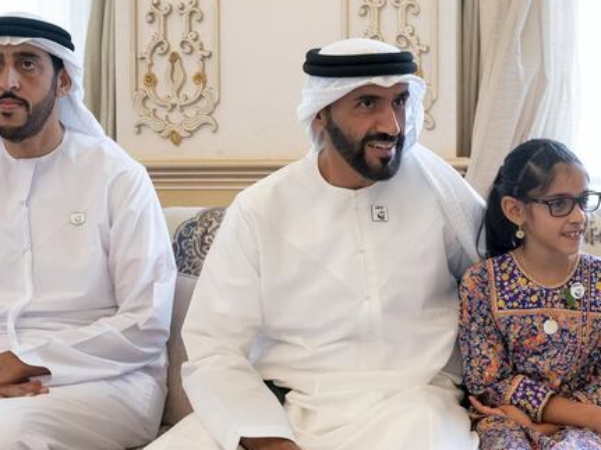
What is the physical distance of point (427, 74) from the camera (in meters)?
3.33

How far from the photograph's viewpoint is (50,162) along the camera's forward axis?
2.73 metres

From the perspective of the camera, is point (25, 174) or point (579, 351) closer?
point (579, 351)

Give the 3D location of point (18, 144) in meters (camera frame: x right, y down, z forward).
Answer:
(-0.76, -0.22, 2.73)

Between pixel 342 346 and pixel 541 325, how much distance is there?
444 millimetres

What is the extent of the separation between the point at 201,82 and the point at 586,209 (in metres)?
1.66

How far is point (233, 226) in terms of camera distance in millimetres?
2357

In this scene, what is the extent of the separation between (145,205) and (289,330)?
1.94 feet

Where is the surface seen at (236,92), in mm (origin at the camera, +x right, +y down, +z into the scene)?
(-219, -453, 3440)

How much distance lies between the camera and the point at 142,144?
11.5 ft

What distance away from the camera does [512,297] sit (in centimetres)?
220

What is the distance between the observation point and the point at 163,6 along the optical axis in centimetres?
346

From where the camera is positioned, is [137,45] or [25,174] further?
[137,45]

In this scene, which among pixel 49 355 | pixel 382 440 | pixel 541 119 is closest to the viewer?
pixel 382 440

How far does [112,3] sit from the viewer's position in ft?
12.1

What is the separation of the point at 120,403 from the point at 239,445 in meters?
0.48

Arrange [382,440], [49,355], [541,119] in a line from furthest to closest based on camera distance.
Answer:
[541,119] > [49,355] > [382,440]

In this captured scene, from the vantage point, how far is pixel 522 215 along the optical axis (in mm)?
2217

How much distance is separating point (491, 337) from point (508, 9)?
1.55m

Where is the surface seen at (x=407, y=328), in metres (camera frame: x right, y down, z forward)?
(0.24, 0.23, 2.26)

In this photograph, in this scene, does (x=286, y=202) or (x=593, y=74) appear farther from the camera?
(x=593, y=74)

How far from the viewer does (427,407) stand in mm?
2100

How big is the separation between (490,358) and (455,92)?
1.37m
